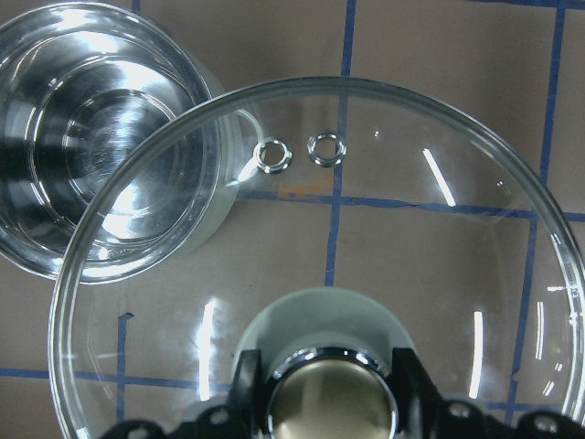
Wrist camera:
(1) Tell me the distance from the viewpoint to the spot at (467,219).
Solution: About 48.4 centimeters from the camera.
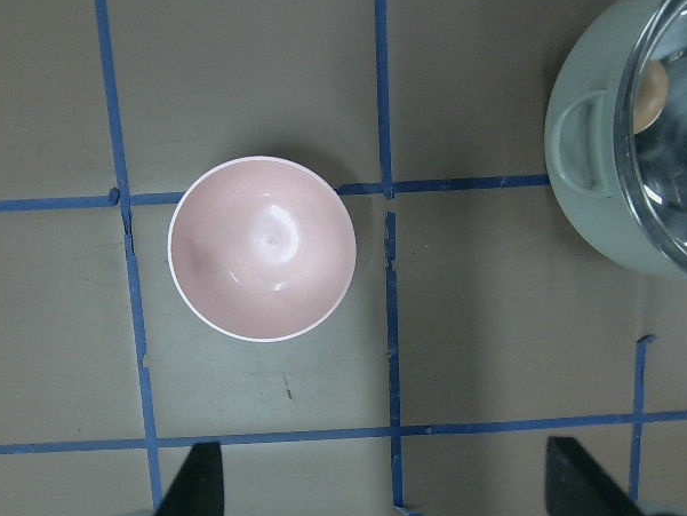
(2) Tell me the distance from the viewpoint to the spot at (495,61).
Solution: About 46.3 centimeters from the camera.
